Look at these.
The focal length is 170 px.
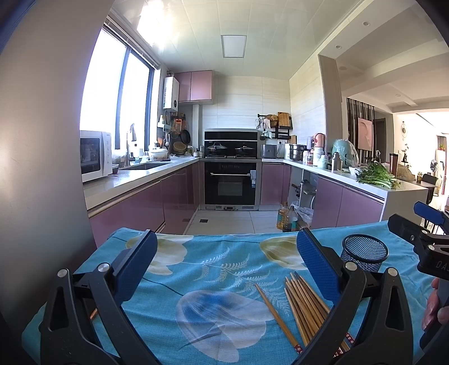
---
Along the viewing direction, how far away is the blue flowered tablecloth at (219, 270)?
around 30cm
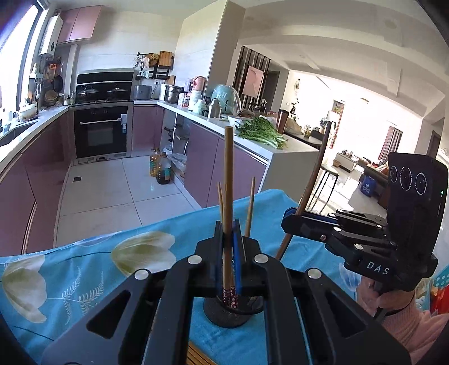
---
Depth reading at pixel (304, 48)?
around 229cm
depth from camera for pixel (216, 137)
around 109cm
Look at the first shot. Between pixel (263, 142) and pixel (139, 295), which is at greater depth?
pixel (263, 142)
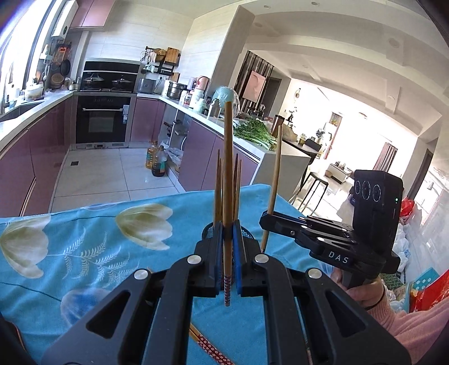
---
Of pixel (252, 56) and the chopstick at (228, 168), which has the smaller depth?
the chopstick at (228, 168)
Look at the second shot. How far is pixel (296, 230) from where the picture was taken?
around 14cm
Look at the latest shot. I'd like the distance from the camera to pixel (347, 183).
around 417cm
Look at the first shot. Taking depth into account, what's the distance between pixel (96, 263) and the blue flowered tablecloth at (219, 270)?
around 26cm
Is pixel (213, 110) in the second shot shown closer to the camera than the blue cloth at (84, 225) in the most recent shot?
nope
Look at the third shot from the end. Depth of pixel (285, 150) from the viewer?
around 248cm
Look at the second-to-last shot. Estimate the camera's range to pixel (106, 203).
around 130cm
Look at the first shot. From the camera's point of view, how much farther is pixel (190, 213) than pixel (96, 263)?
around 185cm
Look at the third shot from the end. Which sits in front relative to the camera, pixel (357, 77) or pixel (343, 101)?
pixel (357, 77)
